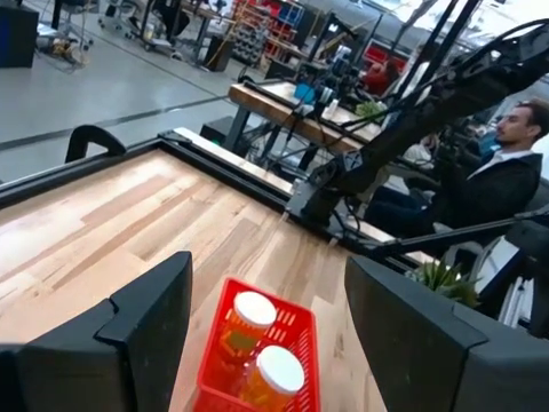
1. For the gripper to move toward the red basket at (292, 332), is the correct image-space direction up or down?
down
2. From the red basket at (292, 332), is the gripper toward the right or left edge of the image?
left
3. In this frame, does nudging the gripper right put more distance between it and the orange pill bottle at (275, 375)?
no
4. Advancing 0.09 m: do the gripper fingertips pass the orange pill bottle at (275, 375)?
no
